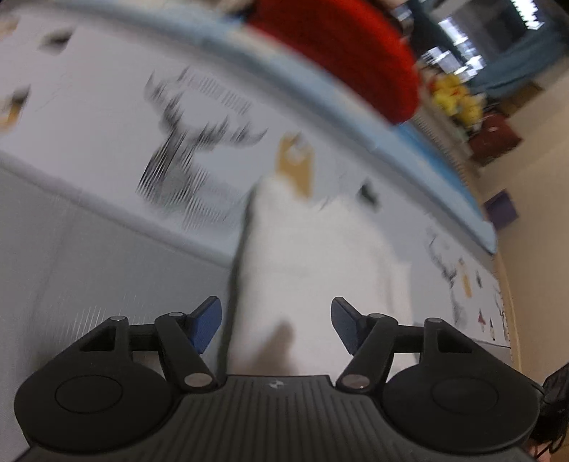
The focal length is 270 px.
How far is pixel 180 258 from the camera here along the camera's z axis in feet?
0.71

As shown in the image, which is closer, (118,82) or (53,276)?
(53,276)

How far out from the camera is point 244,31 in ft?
1.58

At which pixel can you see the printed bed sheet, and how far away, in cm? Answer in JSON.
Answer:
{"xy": [105, 116], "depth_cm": 22.8}

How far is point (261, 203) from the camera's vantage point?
28.9 centimetres

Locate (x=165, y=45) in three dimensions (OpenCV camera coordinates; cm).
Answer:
(-20.2, -32.1, 34.5)

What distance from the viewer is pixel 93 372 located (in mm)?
51

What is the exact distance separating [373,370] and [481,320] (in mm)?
795

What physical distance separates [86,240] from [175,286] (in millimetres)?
85

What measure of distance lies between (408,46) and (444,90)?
62.7 centimetres

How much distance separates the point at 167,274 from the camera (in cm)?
20.4

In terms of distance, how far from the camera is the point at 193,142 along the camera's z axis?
0.937ft

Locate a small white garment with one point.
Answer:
(314, 256)

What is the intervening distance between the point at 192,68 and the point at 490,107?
6.891 feet

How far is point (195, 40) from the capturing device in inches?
15.75

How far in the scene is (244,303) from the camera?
215 mm

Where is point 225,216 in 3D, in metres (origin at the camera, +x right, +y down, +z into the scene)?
(-0.059, -0.015, 0.267)

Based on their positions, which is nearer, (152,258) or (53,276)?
(53,276)

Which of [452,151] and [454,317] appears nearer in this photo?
[454,317]
